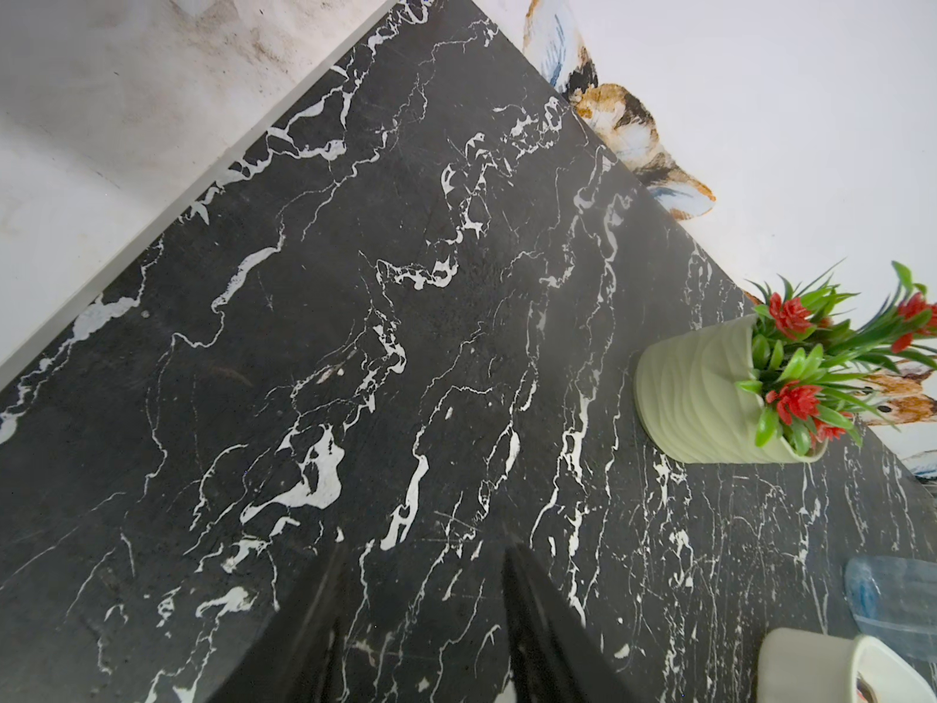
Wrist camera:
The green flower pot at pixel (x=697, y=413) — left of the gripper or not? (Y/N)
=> N
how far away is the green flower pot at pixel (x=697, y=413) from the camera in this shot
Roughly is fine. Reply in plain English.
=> It's 28 centimeters away.
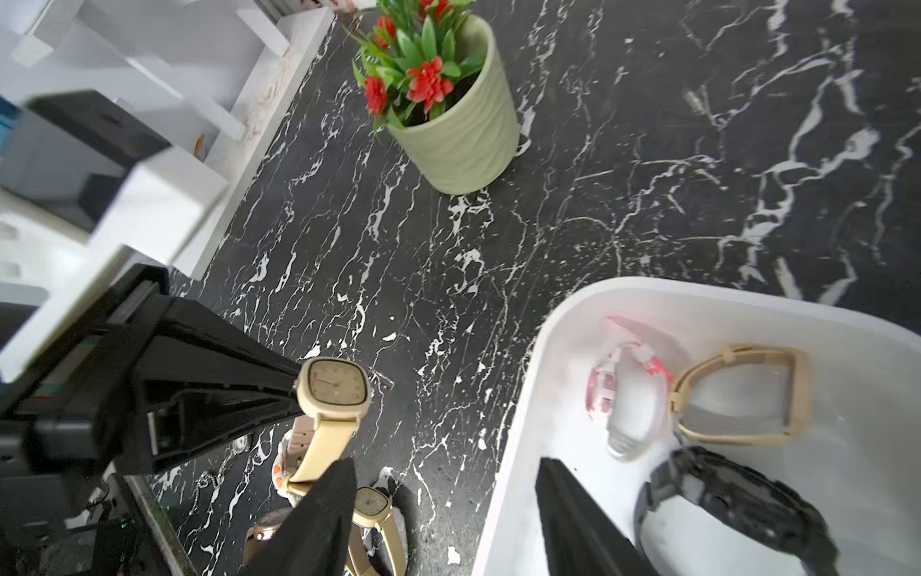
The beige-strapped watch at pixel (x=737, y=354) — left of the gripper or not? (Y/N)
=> N
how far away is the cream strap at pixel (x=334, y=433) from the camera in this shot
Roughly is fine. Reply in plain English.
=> It's 15 centimeters away.
